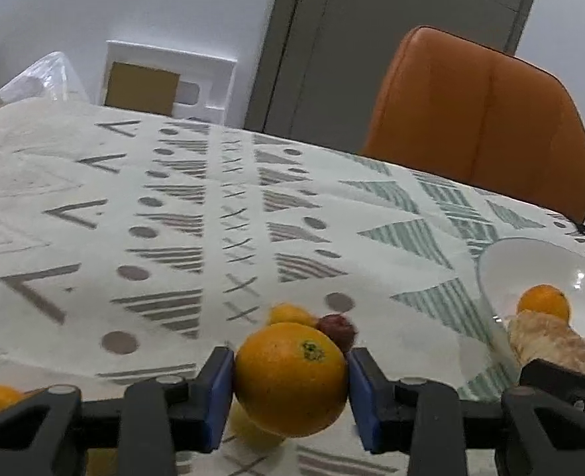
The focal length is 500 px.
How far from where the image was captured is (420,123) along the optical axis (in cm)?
73.5

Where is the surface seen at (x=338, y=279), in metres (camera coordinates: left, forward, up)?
(-0.030, 0.322, -0.027)

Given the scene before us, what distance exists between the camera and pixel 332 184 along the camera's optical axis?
0.452 meters

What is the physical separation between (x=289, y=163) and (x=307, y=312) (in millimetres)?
218

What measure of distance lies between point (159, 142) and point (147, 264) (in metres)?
0.201

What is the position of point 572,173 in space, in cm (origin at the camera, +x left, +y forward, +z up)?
(-51.9, 80.3, 12.1)

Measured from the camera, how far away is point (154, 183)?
380 millimetres

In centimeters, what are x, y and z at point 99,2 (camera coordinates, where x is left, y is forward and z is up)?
(66.9, 148.0, 81.6)

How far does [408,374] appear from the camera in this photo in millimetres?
269

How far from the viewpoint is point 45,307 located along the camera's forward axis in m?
0.236

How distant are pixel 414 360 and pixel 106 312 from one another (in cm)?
17.7

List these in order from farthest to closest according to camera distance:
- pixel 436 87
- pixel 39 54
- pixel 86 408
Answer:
pixel 39 54
pixel 436 87
pixel 86 408

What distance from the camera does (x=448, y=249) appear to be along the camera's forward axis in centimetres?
40.5

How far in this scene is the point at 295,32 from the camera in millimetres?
1588

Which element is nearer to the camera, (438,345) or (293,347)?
(293,347)

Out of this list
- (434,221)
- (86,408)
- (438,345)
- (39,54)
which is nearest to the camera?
(86,408)

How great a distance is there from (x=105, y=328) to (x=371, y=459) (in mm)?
149

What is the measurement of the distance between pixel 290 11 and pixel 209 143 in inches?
50.23

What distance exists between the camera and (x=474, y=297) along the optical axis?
350 mm

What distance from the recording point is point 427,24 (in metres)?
1.586

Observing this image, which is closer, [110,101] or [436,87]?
[436,87]

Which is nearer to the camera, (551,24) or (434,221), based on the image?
(434,221)

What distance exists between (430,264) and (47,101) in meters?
0.425
